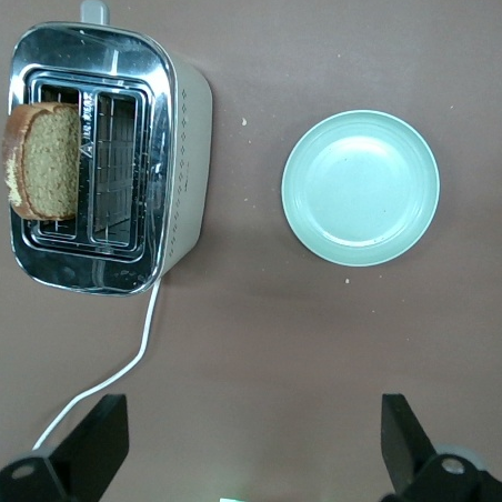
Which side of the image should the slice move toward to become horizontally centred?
Right.
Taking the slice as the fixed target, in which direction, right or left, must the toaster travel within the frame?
Left.
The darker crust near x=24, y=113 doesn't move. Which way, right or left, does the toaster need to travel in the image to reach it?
Left.
